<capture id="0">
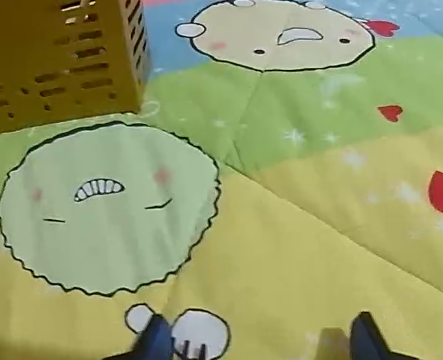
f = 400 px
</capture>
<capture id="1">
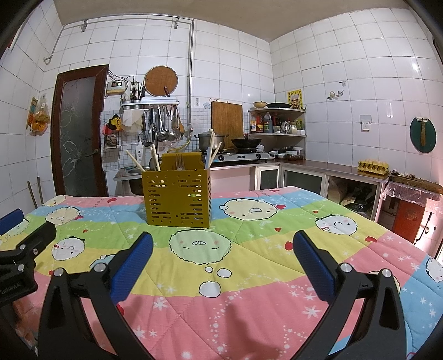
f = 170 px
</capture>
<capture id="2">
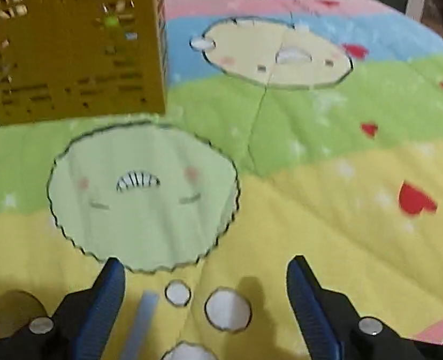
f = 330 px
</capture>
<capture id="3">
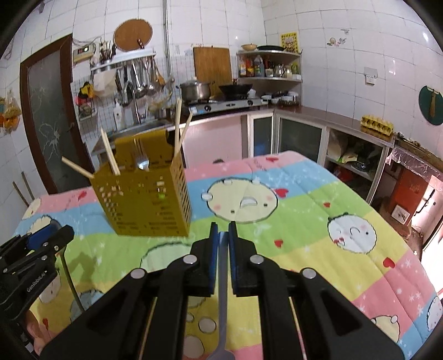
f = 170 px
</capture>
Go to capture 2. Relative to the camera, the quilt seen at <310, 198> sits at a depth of 18.1 centimetres.
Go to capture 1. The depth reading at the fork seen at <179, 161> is 42.0 centimetres.
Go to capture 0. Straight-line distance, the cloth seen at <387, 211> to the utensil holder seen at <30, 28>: 21.4 centimetres.
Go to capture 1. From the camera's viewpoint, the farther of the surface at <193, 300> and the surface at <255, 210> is the surface at <255, 210>.
